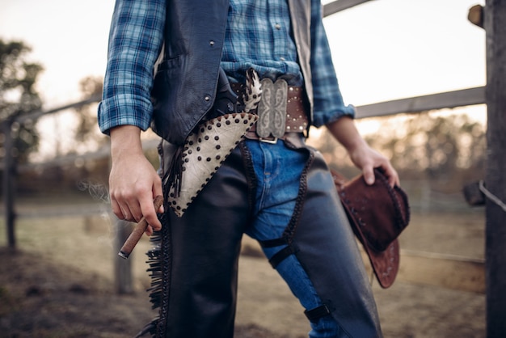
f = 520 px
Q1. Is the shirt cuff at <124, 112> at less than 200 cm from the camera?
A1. Yep

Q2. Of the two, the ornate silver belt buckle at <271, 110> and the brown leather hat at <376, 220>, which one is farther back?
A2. brown leather hat

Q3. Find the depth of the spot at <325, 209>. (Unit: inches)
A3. 39.6

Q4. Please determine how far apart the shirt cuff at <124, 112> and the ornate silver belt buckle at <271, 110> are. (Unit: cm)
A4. 28.1

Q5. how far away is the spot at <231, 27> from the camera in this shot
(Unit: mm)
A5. 996

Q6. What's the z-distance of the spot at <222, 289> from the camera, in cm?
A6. 94.6

